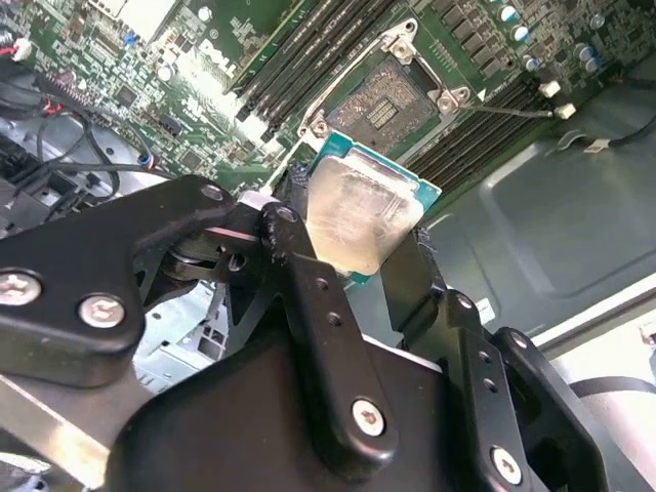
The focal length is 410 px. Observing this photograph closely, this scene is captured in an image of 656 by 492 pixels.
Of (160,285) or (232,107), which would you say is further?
(232,107)

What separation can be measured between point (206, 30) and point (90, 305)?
0.782 feet

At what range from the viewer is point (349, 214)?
0.14 meters

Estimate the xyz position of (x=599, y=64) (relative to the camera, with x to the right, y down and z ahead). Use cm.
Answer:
(17.0, -11.2, 25.1)

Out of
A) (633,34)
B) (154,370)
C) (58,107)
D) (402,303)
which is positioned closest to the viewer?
(402,303)

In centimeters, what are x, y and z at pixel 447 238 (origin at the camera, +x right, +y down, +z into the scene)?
(8.8, -0.4, 29.7)

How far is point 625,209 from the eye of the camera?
207 millimetres

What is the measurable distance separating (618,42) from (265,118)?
0.743 feet

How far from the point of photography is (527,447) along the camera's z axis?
9.5 cm

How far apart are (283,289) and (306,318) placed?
0.53 inches

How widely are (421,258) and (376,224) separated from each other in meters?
0.02

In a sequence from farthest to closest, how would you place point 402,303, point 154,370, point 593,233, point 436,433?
point 154,370 → point 593,233 → point 402,303 → point 436,433

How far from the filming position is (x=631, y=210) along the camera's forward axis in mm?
204

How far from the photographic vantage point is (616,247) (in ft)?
0.65

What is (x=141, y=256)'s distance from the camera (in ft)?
0.26

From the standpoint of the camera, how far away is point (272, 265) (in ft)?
0.32

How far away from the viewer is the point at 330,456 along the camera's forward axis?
0.193 ft

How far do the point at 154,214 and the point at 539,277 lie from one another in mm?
203

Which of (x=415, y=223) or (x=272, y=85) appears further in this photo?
(x=272, y=85)

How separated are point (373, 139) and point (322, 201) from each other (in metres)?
0.16

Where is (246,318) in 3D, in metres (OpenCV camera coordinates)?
(-0.020, 0.018, 0.101)

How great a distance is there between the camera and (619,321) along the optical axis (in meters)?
0.18

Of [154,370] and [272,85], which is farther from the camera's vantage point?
[154,370]
